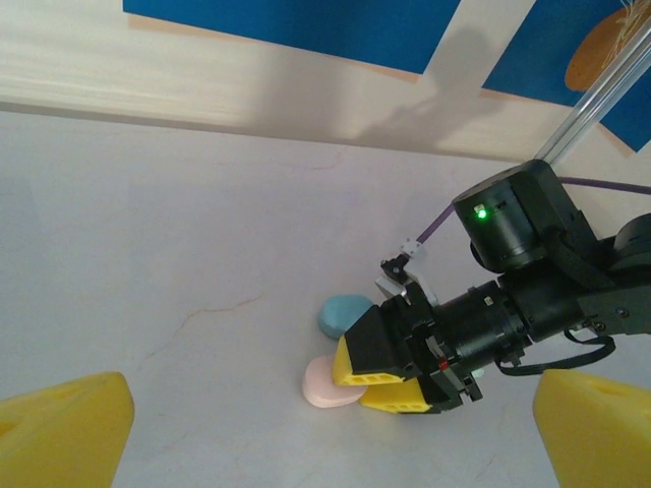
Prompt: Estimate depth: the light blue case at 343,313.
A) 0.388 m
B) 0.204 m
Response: A

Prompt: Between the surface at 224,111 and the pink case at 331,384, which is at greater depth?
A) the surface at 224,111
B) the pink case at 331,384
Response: A

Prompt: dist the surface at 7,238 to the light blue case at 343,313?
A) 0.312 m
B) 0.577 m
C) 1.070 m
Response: A

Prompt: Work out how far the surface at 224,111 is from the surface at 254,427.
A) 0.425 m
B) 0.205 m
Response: A

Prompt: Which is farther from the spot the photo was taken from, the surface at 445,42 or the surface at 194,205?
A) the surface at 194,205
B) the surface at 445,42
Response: B

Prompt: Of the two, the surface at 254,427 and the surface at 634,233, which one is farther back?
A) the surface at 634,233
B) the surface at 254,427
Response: B

